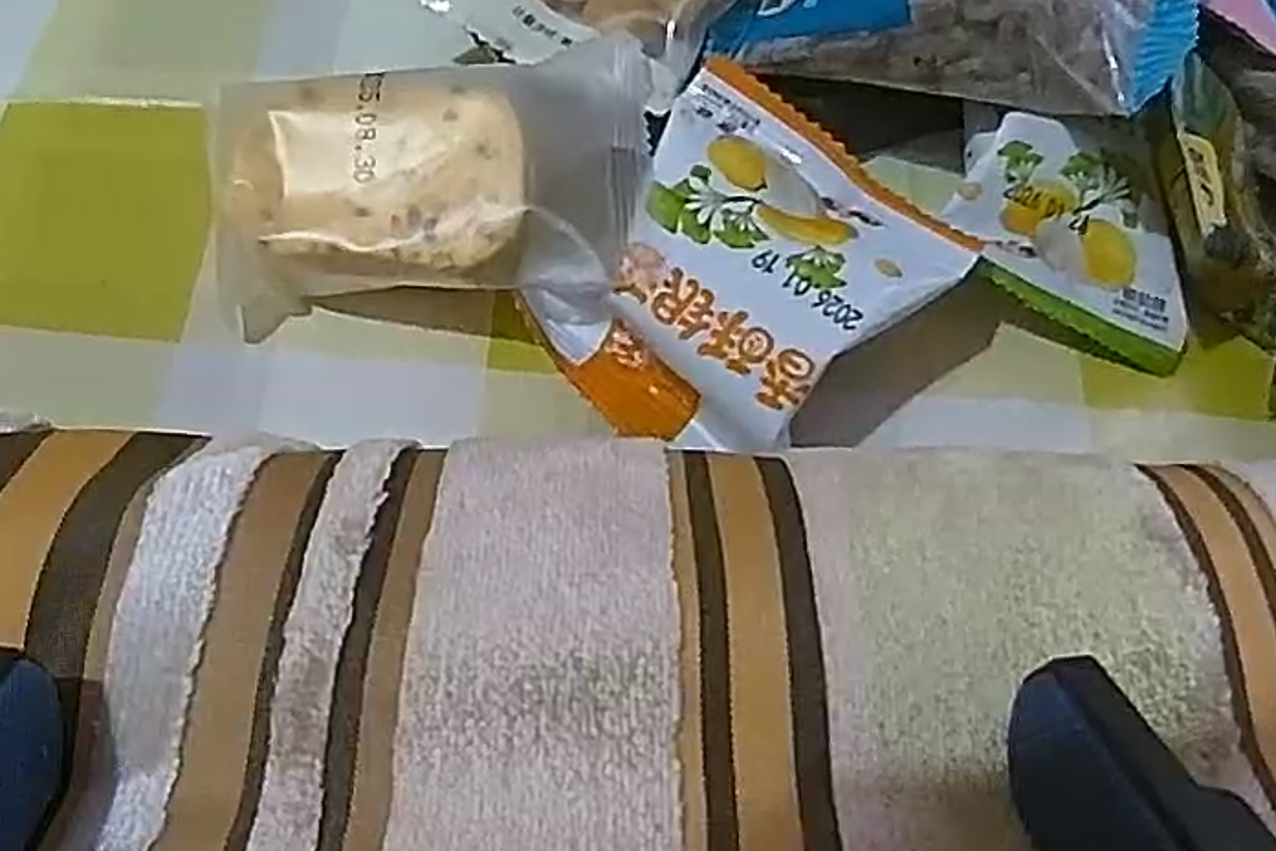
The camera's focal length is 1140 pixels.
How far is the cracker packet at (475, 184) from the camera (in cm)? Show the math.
Actual size ≈ 7.8 cm
Endpoints: (211, 200), (639, 175)
Size in pixels = sqrt((639 - 211)^2 + (200 - 175)^2) = 429 px
Distance = focal length * actual size / size in pixels = 1140 * 7.8 / 429 = 20.7 cm
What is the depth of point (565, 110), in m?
0.19
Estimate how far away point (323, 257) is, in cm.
19.6
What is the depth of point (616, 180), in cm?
19.3
